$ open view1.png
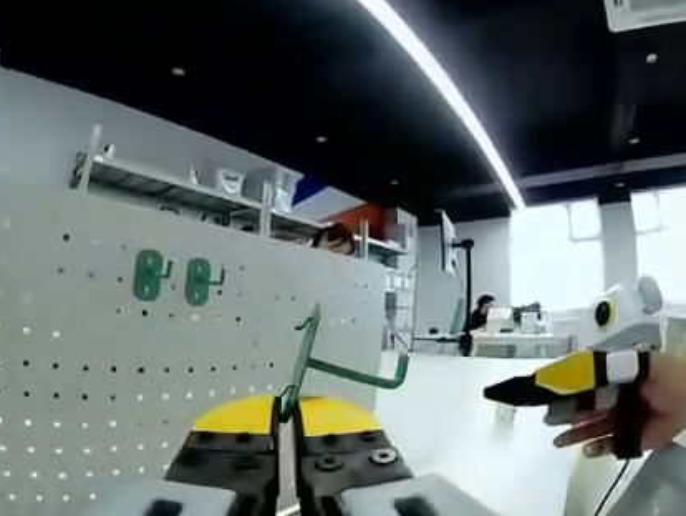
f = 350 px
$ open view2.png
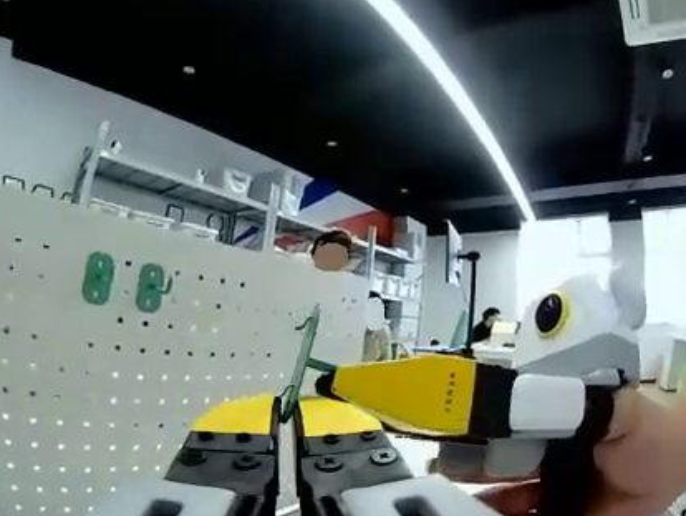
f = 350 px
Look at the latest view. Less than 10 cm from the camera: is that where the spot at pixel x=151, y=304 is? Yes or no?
No.
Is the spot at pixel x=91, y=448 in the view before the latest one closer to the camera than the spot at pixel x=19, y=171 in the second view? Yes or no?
Yes.
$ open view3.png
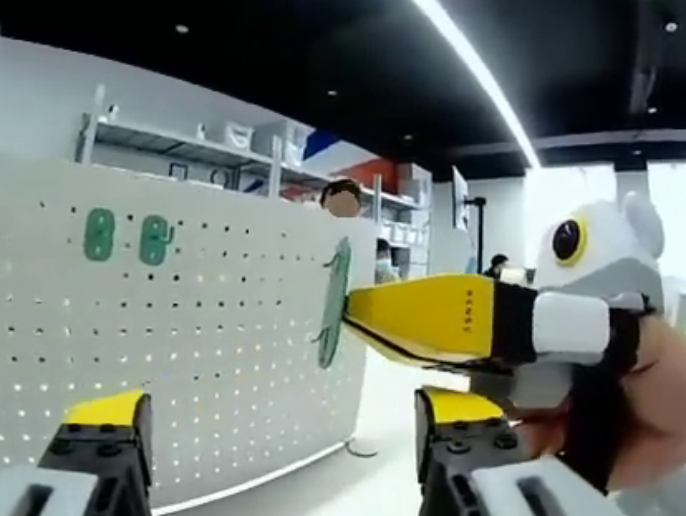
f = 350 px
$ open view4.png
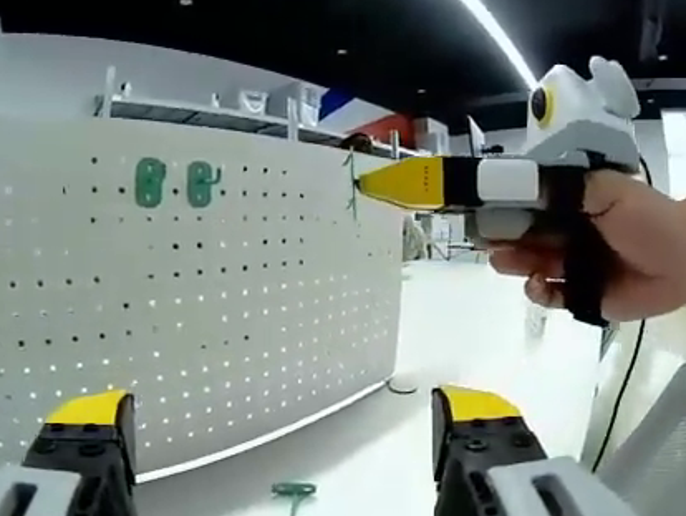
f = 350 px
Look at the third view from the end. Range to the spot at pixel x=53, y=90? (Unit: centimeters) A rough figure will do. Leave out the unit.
180
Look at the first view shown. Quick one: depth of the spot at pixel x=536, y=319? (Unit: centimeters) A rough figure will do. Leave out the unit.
361
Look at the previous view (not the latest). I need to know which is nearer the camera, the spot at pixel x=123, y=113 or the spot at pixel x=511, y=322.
spot at pixel x=511, y=322
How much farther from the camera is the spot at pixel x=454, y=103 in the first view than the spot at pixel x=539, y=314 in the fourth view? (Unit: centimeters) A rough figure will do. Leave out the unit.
183
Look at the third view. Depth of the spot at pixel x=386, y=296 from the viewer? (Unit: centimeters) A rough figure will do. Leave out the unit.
11
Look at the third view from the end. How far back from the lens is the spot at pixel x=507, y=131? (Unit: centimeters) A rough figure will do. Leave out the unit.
320
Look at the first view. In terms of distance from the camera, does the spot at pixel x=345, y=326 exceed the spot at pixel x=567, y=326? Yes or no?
No.
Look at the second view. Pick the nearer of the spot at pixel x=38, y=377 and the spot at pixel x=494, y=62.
spot at pixel x=38, y=377
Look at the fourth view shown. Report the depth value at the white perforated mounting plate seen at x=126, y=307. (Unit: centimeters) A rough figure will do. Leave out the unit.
27
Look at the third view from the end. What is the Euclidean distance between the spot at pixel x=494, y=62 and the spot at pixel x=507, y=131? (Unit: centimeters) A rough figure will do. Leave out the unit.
109
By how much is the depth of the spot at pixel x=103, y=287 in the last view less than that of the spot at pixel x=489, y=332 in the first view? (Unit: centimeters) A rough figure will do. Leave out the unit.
351
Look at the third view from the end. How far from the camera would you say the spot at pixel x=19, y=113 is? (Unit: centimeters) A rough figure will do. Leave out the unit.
159
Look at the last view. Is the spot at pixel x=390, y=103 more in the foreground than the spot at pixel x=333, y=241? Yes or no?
No.
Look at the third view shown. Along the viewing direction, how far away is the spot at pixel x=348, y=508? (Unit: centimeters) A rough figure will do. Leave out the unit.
36
